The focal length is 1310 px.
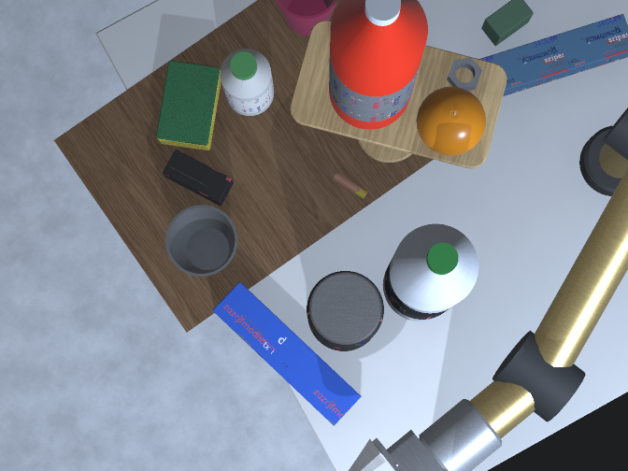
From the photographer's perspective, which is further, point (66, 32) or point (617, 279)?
point (66, 32)

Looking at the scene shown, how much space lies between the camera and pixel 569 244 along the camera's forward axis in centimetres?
158.5

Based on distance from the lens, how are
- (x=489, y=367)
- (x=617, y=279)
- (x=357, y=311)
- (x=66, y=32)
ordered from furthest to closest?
(x=66, y=32) > (x=489, y=367) > (x=357, y=311) > (x=617, y=279)

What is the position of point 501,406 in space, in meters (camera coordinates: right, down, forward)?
(0.184, 0.169, 1.287)

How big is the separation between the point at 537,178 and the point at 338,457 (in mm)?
415

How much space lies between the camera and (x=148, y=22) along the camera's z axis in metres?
1.62

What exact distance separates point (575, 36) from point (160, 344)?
43.22 inches

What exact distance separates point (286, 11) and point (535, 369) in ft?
1.68

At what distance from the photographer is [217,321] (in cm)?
239.3

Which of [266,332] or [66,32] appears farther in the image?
[66,32]

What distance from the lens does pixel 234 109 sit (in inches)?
63.11

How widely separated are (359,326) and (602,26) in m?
0.48

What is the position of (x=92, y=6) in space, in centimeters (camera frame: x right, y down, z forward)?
(-42.1, -43.5, 246.7)

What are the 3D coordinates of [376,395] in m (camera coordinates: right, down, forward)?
(0.074, 0.192, 1.564)

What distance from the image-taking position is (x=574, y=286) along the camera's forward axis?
127.8 centimetres

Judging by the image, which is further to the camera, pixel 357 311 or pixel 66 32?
pixel 66 32

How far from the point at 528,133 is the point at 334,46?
493 mm

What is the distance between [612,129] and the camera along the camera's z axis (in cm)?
143.0

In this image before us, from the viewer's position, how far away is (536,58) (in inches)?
61.97

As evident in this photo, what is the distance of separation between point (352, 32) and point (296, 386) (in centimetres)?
52.5

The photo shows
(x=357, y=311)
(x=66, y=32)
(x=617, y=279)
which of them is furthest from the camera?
(x=66, y=32)

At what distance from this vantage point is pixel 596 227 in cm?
128.1

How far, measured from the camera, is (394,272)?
53.02 inches
